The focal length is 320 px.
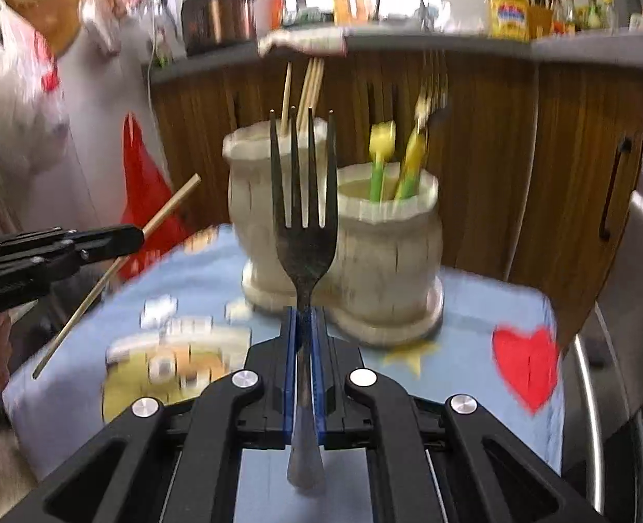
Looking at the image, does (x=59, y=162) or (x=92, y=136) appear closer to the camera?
(x=59, y=162)

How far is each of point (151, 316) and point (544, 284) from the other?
2.335ft

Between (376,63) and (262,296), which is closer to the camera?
(262,296)

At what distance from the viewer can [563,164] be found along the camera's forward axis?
1.558ft

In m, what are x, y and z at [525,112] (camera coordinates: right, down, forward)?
(0.519, -0.357, 0.613)

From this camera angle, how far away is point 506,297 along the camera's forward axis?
0.272 meters

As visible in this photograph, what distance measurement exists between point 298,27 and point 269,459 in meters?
1.495

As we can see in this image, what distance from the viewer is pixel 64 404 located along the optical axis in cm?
19.0

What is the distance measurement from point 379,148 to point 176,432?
23.1 cm

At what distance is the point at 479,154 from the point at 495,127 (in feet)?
0.282

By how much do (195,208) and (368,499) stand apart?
1.162 m

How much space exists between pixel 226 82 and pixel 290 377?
95.6 cm

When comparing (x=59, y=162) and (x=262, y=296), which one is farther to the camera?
(x=59, y=162)

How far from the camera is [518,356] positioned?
0.707 feet

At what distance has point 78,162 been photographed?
2.298 ft

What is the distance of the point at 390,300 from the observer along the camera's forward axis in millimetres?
216

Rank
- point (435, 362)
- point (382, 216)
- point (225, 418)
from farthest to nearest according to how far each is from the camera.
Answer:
1. point (435, 362)
2. point (382, 216)
3. point (225, 418)

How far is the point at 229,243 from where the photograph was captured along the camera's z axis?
1.260ft

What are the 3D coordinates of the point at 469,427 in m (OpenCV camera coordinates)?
(0.036, 0.040, 0.063)

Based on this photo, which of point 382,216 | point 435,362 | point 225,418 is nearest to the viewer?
point 225,418

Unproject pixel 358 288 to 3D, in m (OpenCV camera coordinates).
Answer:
(0.025, 0.018, 0.214)

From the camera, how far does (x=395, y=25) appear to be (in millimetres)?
985

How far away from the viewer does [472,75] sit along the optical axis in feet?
2.013
